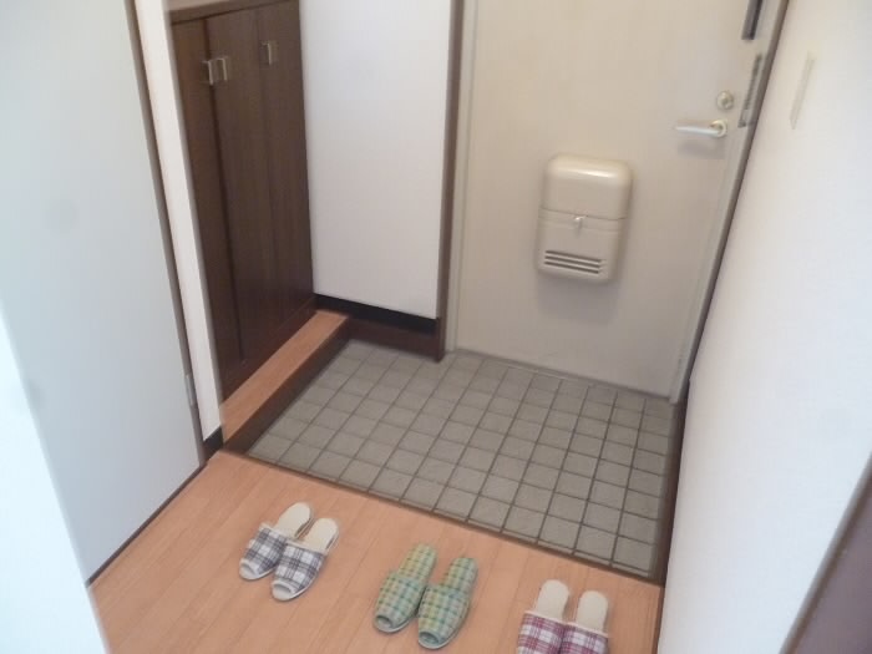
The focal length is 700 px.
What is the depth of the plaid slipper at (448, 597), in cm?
160.1
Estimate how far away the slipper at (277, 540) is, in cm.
173.6
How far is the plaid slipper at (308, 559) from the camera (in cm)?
169.0
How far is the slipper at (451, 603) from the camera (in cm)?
160.1
